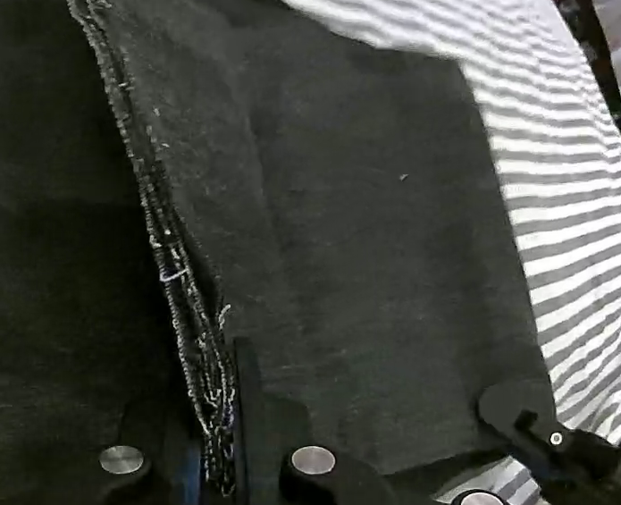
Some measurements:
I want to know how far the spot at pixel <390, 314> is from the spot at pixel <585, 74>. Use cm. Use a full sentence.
The spot at pixel <390, 314> and the spot at pixel <585, 74> are 59.3cm apart.

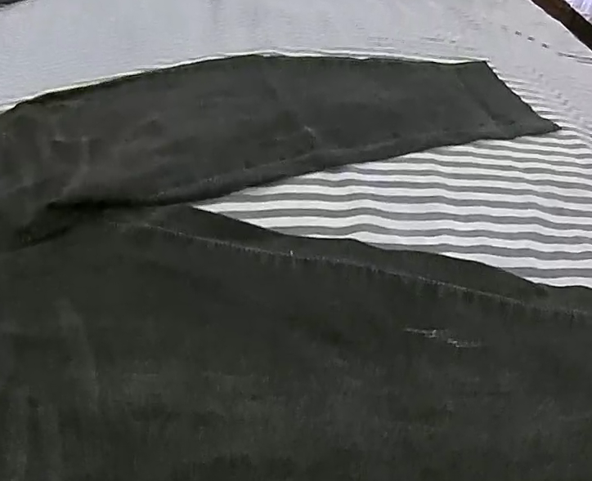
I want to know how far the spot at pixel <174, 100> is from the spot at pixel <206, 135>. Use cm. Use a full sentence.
The spot at pixel <174, 100> and the spot at pixel <206, 135> are 8.1cm apart.

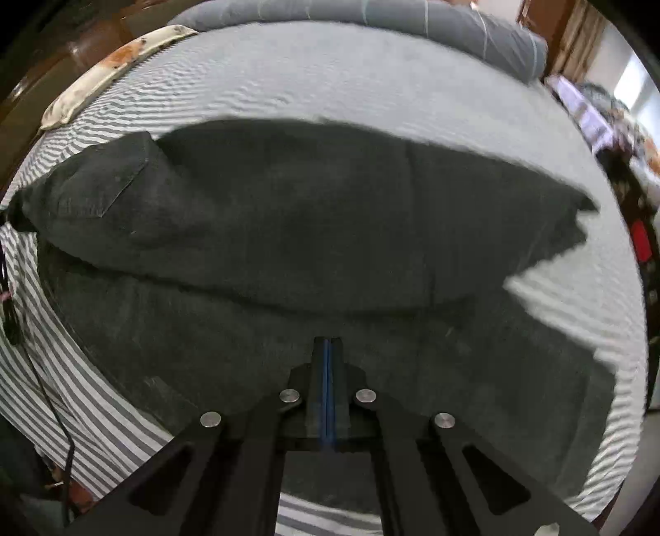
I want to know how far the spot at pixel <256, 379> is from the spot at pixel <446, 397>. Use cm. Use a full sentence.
The spot at pixel <256, 379> and the spot at pixel <446, 397> are 12.1cm apart.

